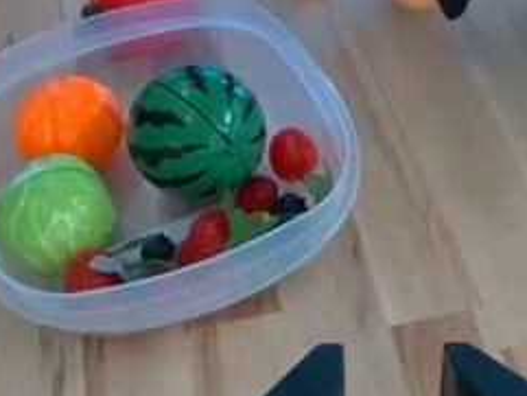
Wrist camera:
(1) check: width of the small watermelon at pixel (197, 132) < 0.025 meters?
A. Yes
B. No
Solution: B
(2) Please determine how far apart the small red berry at pixel (256, 198) and the small watermelon at pixel (197, 132) are.
A. 0.038 meters
B. 0.020 meters
Solution: A
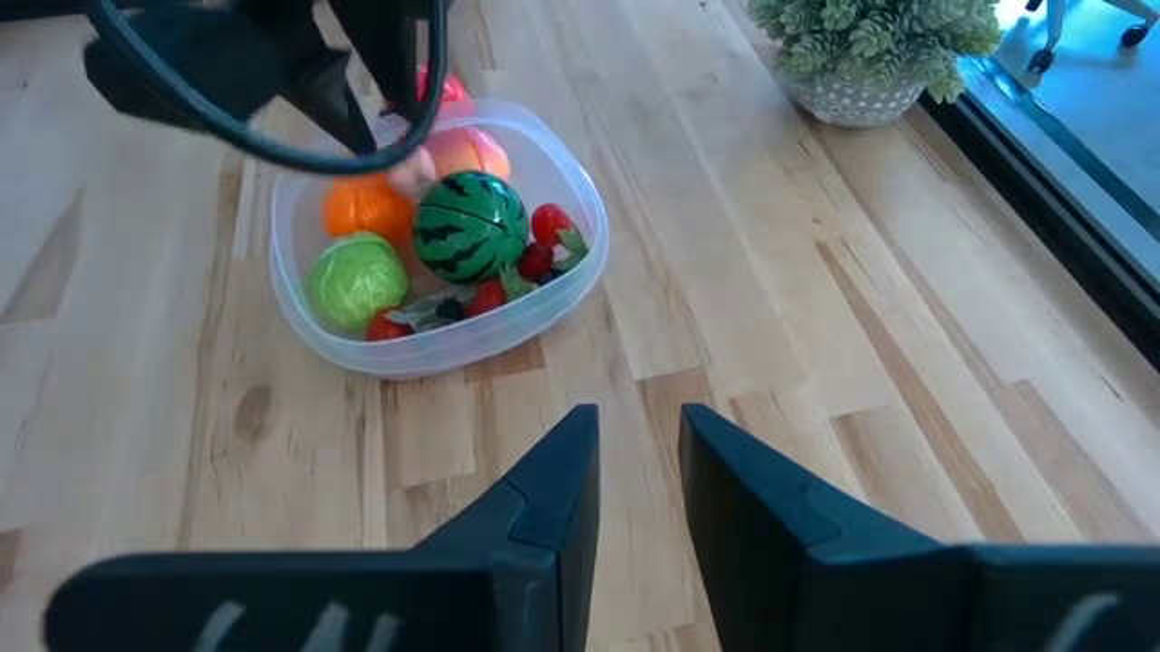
(3) check: width of the striped green melon at pixel (473, 216) < 0.14 meters?
A. Yes
B. No
Solution: A
(4) Please determine how far apart the striped green melon at pixel (473, 216) and the pale green ball at pixel (356, 274) are.
A. 0.039 meters
B. 0.013 meters
C. 0.023 meters
D. 0.067 meters
Solution: D
